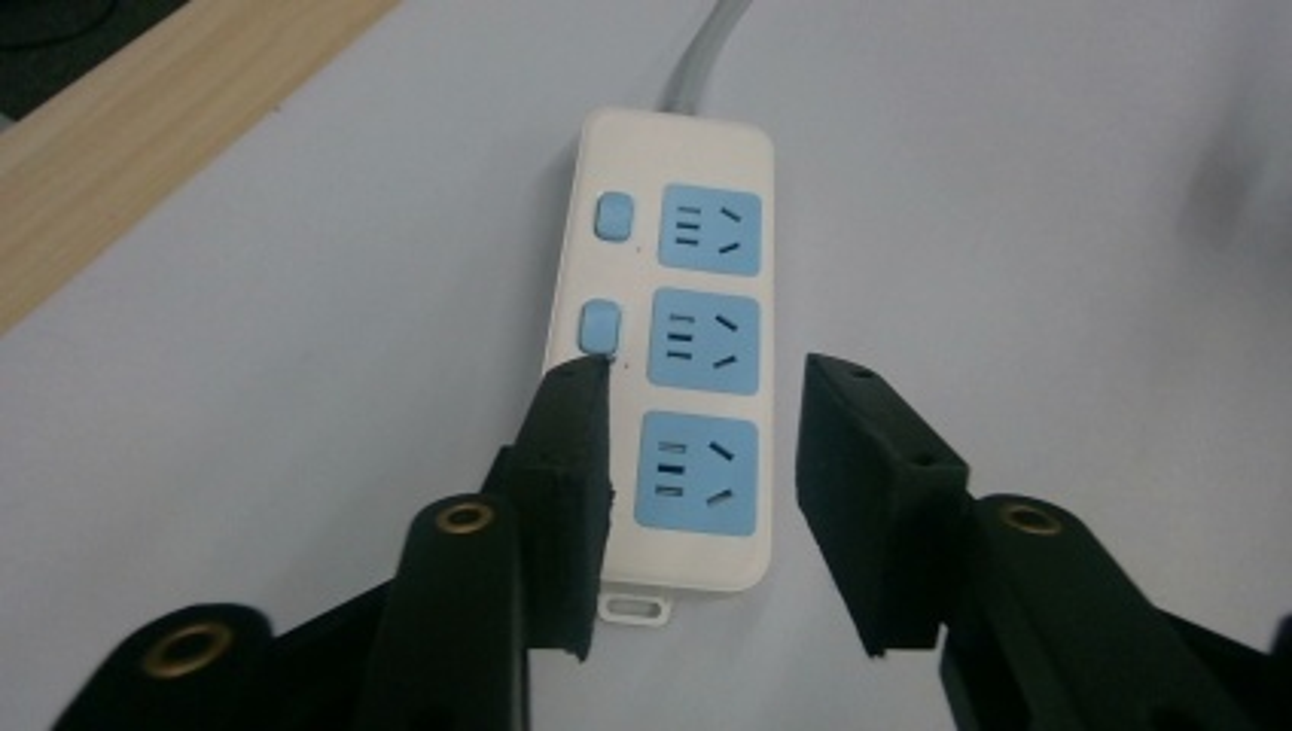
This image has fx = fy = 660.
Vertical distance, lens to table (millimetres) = 214
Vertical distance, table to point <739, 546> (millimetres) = 30
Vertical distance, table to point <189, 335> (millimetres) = 0
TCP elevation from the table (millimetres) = 108
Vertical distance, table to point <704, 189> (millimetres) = 30
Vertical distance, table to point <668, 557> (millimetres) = 30
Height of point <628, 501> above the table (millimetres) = 30
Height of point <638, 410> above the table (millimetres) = 30
